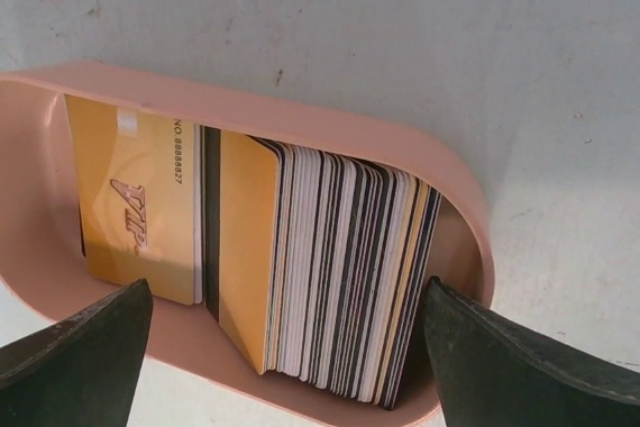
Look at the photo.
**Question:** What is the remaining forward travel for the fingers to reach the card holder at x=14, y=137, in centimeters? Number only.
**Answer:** 7.1

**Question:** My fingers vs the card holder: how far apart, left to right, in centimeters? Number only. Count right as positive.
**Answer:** -10.8

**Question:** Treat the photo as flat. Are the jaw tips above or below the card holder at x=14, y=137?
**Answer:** below

